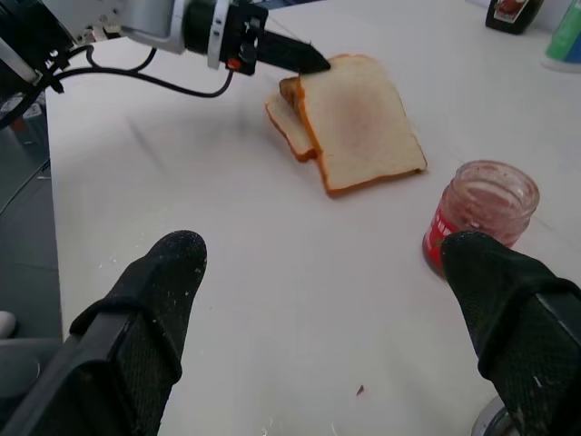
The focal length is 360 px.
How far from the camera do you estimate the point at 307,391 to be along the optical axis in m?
0.224

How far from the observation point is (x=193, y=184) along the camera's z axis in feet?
1.170

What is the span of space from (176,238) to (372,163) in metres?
0.295

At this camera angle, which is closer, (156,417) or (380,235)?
(156,417)

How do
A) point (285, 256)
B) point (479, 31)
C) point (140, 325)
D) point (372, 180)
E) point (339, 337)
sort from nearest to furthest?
1. point (140, 325)
2. point (339, 337)
3. point (285, 256)
4. point (372, 180)
5. point (479, 31)

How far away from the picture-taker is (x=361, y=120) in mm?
369

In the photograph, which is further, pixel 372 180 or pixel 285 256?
pixel 372 180

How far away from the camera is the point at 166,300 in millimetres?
75

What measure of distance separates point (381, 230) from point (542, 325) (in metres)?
0.254

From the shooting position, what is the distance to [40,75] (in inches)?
12.31

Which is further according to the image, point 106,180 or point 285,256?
point 106,180

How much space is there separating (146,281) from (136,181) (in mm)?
319

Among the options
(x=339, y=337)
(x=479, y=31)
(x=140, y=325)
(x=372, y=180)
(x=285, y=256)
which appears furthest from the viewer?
(x=479, y=31)

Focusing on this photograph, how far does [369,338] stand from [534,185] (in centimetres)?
15.5

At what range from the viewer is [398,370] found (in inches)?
9.22

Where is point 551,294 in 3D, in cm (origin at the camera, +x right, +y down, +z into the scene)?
(4.9, 1.4, 6.5)

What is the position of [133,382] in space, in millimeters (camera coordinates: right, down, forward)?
(-26, 28, 61)

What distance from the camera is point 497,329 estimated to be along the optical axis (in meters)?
0.074

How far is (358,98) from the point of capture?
375 millimetres

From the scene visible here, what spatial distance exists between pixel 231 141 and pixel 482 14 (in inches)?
22.87

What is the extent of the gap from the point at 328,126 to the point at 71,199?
264 mm

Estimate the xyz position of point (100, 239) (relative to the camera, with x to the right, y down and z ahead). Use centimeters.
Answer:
(-16.3, 1.9, 31.3)

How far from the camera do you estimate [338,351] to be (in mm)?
241
